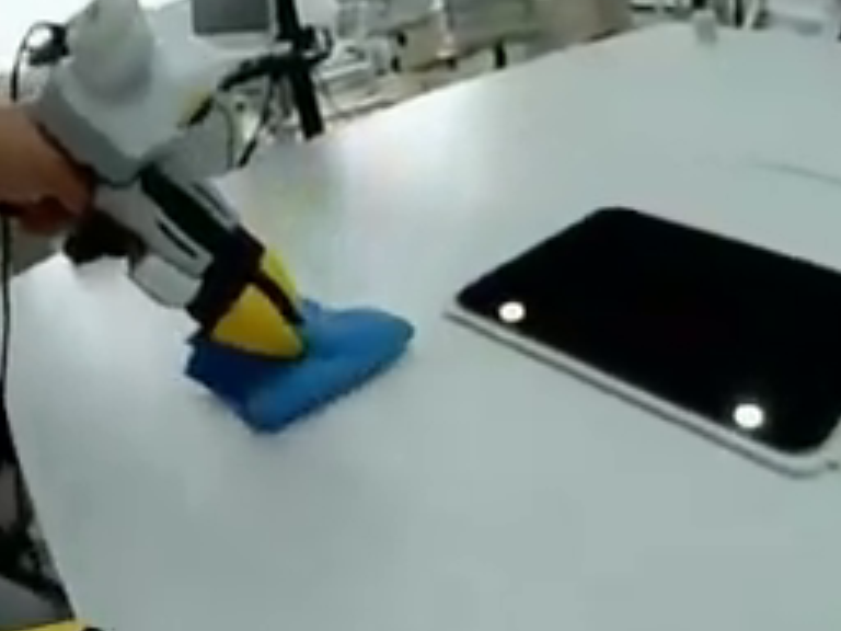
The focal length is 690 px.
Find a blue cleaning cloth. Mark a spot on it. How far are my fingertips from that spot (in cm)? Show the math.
Where the fingertips would meet: pixel (519, 608), depth ≈ 12.8 cm
Blue cleaning cloth: pixel (349, 346), depth ≈ 36.0 cm
Forward = object depth - fingertip depth = 36.0 - 12.8 = 23.2 cm
Right of the fingertips ≈ -7.0 cm
Down from the fingertips ≈ -4.5 cm
Total distance = √(forward² + right² + down²) = √(23.2² + (-7.0)² + (-4.5)²) = 24.6 cm
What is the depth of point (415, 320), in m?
0.410
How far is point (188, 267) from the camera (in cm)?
29.9
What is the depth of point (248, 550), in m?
0.272
